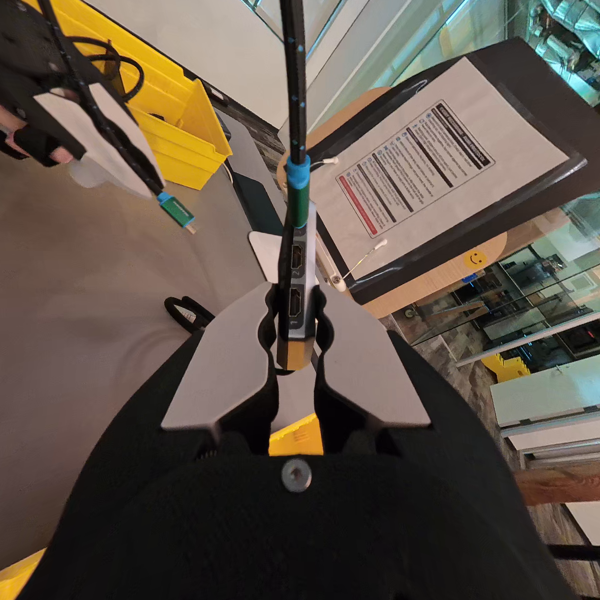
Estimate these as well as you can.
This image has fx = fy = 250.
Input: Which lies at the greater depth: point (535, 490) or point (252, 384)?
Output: Point (535, 490)
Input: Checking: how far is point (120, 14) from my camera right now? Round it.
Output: About 1.9 m
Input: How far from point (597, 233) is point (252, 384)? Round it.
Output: About 6.7 m
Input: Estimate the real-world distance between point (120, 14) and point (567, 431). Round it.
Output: About 5.8 m
